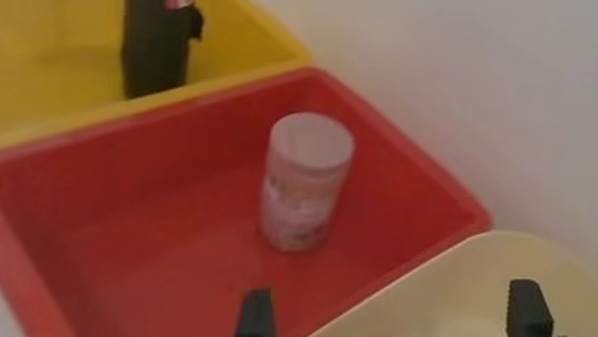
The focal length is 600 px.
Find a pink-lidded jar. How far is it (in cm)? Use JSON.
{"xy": [312, 147], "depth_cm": 35.0}
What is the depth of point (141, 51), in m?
0.428
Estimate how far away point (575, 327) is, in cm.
35.1
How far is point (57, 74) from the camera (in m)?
0.463
